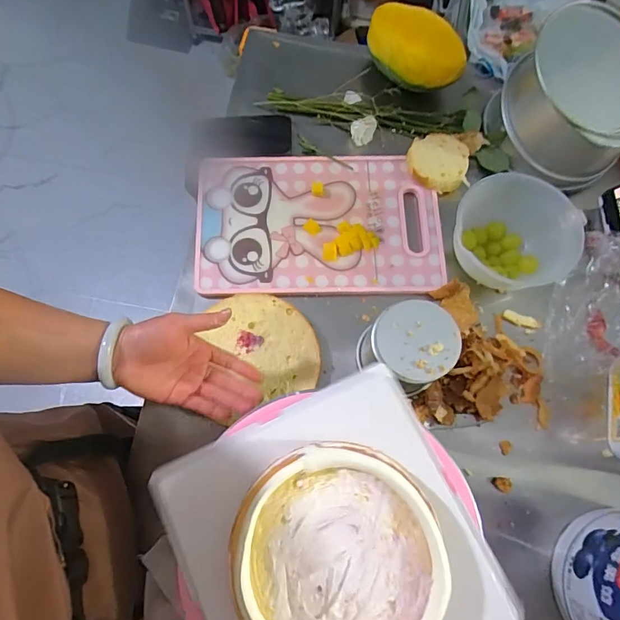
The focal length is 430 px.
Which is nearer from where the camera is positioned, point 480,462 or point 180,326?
point 180,326

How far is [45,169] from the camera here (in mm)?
1497

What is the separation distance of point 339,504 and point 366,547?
4.1 cm

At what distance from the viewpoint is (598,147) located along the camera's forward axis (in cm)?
62.0

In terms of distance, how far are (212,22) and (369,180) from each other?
1369 millimetres

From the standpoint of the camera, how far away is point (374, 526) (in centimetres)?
36.8

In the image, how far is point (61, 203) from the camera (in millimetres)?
1462

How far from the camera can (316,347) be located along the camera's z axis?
1.878 feet

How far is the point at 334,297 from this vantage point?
610mm

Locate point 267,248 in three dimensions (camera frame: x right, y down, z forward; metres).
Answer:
(-0.063, -0.089, 0.621)

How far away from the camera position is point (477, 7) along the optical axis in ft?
2.452

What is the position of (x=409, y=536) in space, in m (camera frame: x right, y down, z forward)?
(0.087, 0.199, 0.369)

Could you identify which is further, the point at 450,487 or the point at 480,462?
the point at 480,462

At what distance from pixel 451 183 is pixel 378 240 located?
0.154m

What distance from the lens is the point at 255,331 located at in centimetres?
58.0

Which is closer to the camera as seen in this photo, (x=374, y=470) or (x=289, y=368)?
(x=374, y=470)

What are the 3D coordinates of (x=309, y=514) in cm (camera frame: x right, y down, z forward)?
(-0.1, 18.1, 37.1)

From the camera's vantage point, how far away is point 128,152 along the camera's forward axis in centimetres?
152.5

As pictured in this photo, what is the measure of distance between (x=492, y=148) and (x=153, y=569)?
758mm

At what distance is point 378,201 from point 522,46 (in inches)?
14.78

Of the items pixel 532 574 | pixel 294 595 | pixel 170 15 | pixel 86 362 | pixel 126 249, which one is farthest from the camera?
pixel 170 15

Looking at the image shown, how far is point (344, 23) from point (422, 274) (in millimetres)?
1352

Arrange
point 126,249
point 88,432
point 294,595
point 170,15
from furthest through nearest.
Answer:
point 170,15, point 126,249, point 88,432, point 294,595
